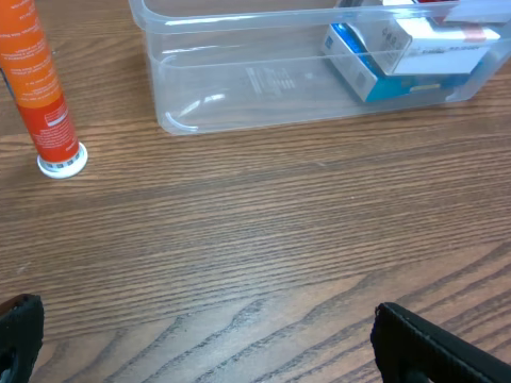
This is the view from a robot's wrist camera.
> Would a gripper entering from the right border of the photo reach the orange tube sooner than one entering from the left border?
No
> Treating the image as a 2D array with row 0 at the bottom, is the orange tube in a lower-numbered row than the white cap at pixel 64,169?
No
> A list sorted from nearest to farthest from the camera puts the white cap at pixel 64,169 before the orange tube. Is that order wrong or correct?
Wrong
